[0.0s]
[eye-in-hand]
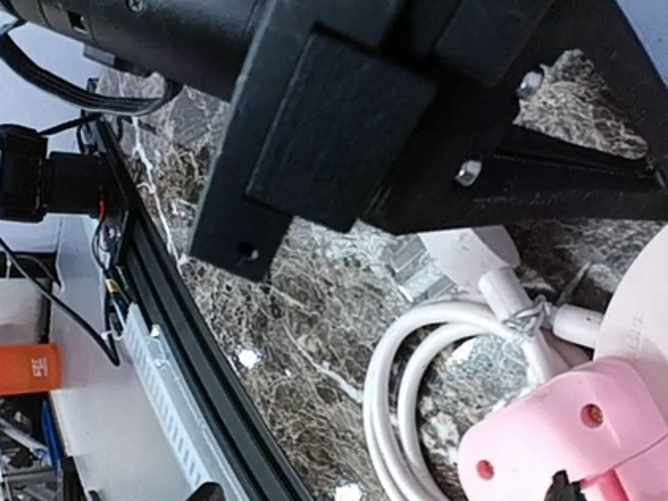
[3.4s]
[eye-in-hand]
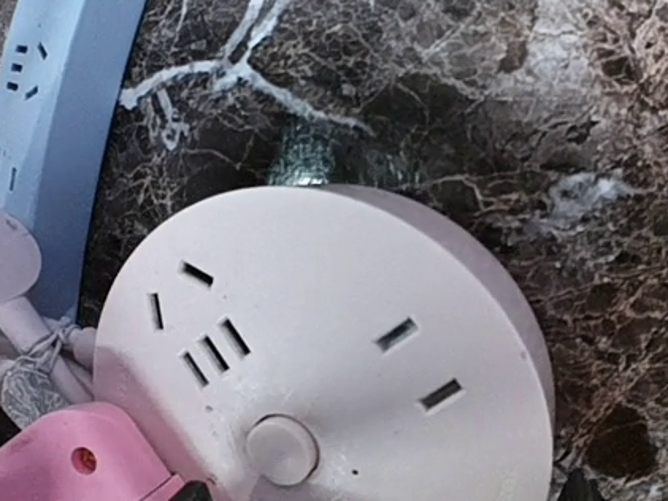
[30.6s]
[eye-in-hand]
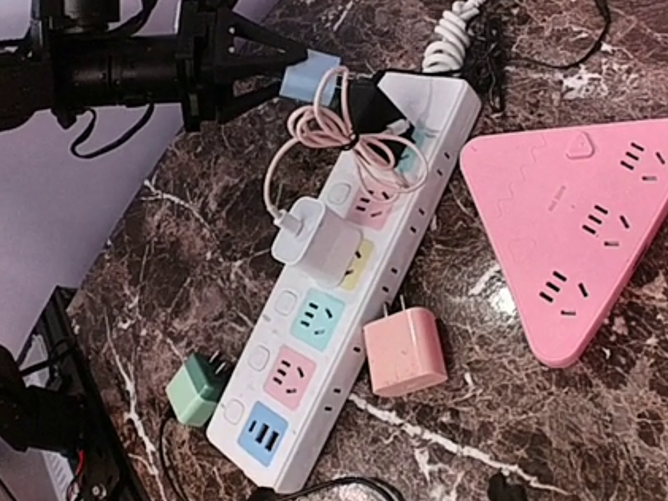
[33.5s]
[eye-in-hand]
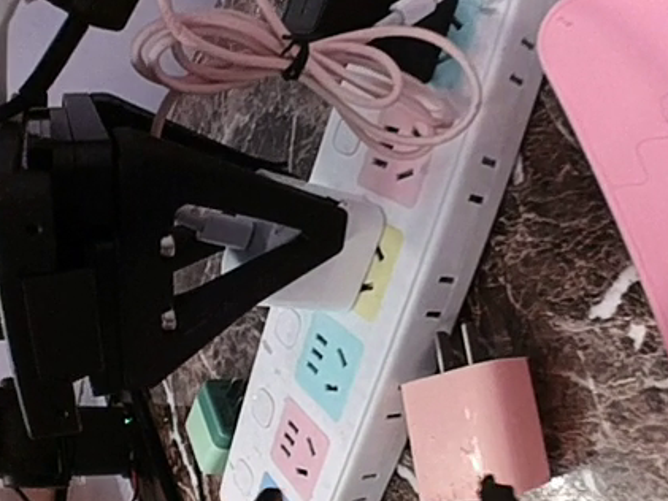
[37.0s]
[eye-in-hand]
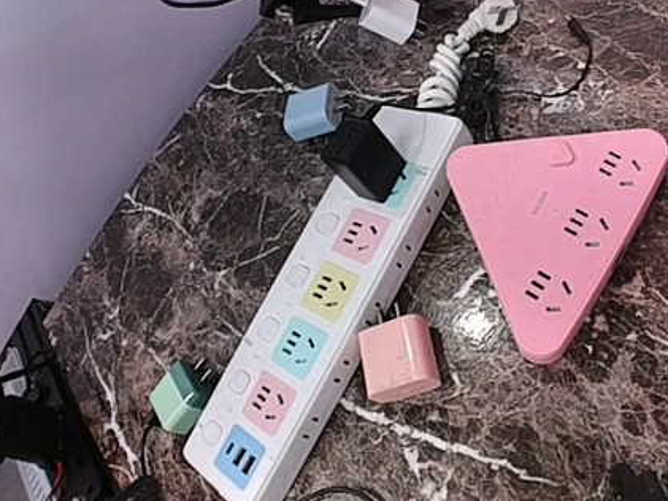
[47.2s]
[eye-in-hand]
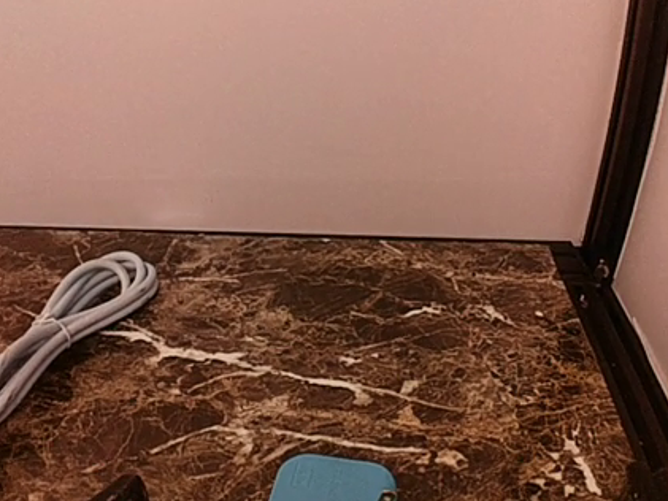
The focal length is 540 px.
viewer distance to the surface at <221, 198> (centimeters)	47.7
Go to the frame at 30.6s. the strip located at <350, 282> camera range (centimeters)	34.0
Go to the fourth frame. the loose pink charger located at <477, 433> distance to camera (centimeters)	15.0
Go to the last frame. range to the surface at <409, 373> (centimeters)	32.1
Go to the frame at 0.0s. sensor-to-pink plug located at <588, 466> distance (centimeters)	10.0
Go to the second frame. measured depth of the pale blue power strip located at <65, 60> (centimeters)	14.4
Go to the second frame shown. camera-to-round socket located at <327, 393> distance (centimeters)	9.3
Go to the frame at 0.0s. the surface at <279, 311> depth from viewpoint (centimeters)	28.3
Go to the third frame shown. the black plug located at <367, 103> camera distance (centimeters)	32.1
